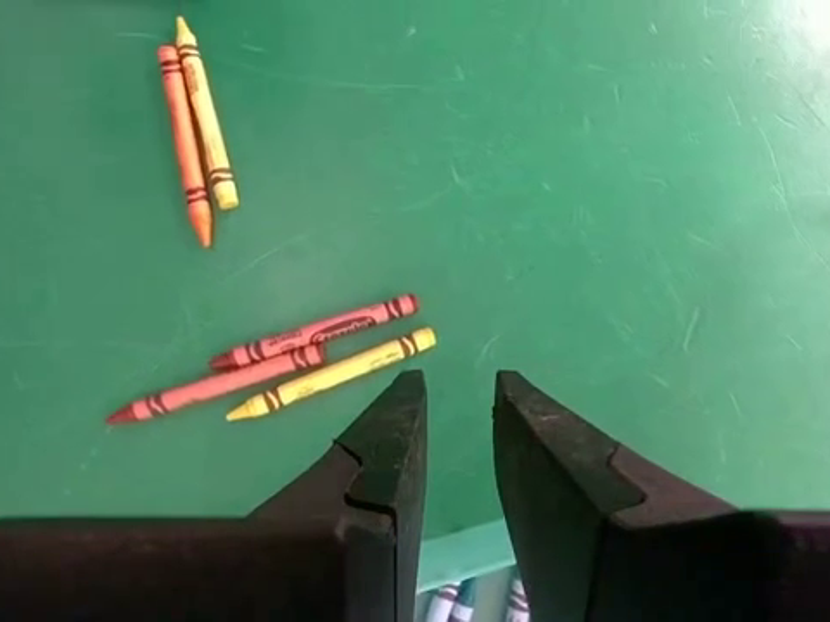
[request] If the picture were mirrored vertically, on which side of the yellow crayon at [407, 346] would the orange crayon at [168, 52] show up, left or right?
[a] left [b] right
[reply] a
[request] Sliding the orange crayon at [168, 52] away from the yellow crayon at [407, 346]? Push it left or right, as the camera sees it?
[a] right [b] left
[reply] b
